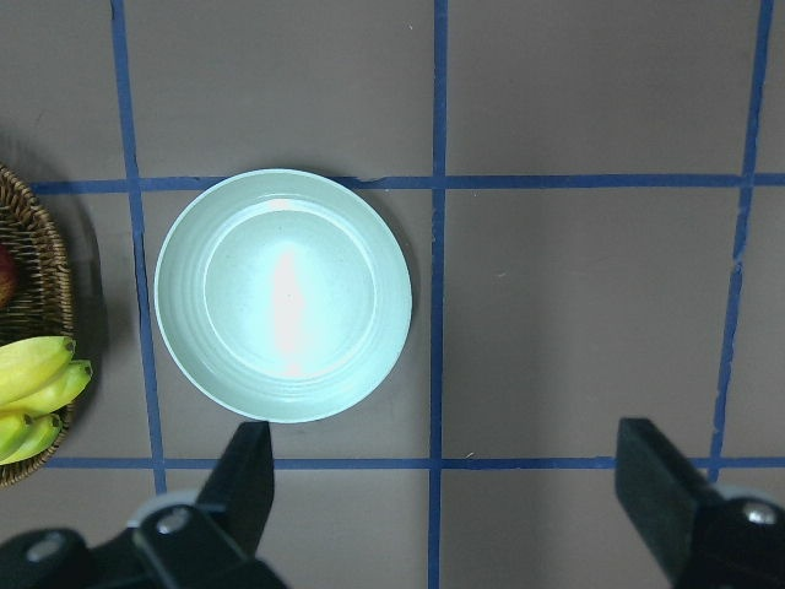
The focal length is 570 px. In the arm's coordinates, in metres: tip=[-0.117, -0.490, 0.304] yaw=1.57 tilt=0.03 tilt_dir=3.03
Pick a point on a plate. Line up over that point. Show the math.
Plate: at (285, 287)
Spot straight below the gripper: (424, 275)
Gap right in the picture ≈ -0.110 m
Gap up in the picture ≈ -0.008 m
Picture right, in the arm's axes = (cos(yaw), sin(yaw)) = (cos(1.57), sin(1.57)) = (0.001, 1.000)
Picture up, in the arm's axes = (-sin(yaw), cos(yaw)) = (-1.000, 0.001)
Move = gap right · picture right + gap up · picture up = -0.110 · (0.001, 1.000) + (-0.008) · (-1.000, 0.001) = (0.008, -0.110) m
Target = tip + move = (-0.117, -0.490) + (0.008, -0.110) = (-0.109, -0.600) m
Distance to move = √(0.008² + (-0.110)²) = 0.110 m
Lined up already (within 0.02 m)? 0.110 ≥ 0.02, so no
